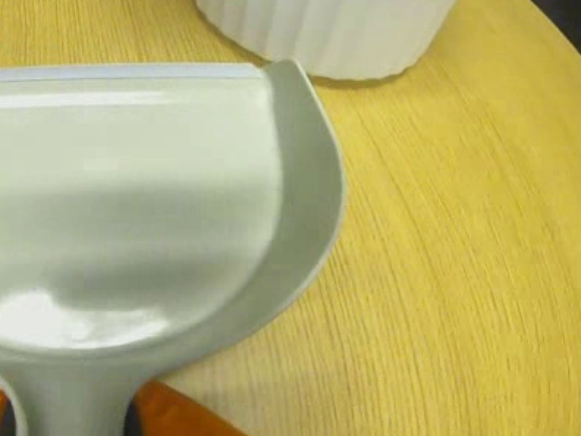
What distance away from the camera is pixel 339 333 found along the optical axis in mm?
209

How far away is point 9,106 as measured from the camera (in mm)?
159

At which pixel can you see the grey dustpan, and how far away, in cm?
(75, 210), 16.1 cm

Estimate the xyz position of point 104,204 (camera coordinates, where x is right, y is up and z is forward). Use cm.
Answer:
(-7.0, 0.5, 16.7)

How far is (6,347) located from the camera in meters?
0.132

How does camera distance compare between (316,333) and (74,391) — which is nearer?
(74,391)

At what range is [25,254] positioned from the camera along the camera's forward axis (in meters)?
0.148

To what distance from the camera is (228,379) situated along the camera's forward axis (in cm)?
18.3

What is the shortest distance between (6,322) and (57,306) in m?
0.020

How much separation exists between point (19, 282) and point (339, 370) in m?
0.142

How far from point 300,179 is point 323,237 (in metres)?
0.036

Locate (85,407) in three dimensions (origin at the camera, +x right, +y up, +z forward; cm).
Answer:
(-4.8, -5.9, 10.7)

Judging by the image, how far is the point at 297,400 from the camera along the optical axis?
7.47 inches

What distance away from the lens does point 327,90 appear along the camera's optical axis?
0.273m

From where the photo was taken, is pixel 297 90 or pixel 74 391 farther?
pixel 297 90

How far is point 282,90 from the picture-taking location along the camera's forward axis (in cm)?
20.5

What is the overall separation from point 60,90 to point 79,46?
9.4cm
